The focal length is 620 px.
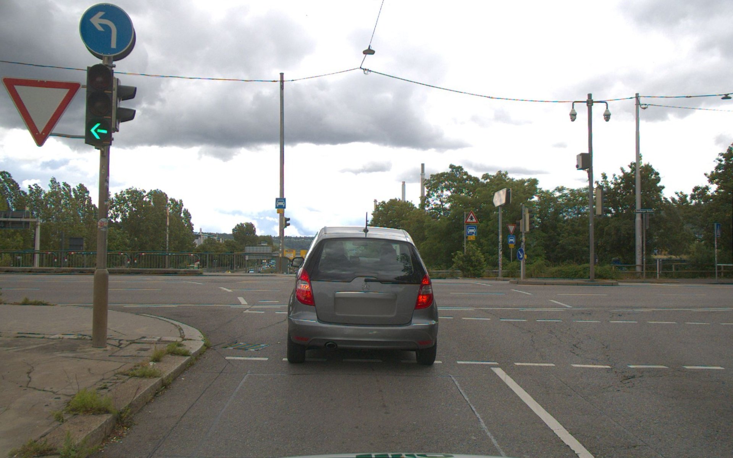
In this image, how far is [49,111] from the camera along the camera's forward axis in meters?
7.01

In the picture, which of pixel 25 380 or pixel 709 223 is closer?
pixel 25 380

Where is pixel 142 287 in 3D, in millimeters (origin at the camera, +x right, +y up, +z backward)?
(-6244, -1613, -16727)

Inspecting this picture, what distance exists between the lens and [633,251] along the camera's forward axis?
41582mm

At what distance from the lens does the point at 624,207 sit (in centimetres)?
4341

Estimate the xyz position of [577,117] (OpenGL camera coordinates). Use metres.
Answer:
(7.19, 3.60, -21.62)

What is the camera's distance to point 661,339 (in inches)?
376

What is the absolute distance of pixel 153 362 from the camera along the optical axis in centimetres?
641

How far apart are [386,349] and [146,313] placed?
6.19m

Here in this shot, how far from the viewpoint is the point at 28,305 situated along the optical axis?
11.2 meters

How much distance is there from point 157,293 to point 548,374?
34.8 ft

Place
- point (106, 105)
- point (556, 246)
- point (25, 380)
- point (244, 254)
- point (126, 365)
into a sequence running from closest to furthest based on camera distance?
point (25, 380) < point (126, 365) < point (106, 105) < point (244, 254) < point (556, 246)

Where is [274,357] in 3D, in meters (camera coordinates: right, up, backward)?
(-1.20, -1.54, -7.53)

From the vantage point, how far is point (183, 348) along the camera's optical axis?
7.29 metres

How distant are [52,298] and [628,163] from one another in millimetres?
38234

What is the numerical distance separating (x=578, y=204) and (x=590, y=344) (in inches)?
1721

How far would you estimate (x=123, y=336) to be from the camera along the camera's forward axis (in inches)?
311

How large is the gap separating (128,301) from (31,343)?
5.74m

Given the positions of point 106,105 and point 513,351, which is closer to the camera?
point 106,105

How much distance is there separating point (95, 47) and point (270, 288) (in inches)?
403

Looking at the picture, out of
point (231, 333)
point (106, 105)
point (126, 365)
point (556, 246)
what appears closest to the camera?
point (126, 365)

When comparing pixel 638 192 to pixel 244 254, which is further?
pixel 638 192

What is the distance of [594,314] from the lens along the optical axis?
12.5 m
